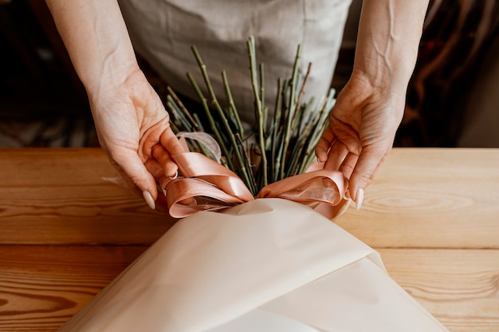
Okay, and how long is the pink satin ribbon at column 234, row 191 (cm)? ~20.1 centimeters
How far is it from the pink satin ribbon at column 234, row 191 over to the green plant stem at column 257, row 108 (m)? ~0.113 meters
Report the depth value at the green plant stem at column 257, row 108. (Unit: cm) ~71.9 centimeters
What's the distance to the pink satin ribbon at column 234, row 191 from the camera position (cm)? ~66.4 centimeters
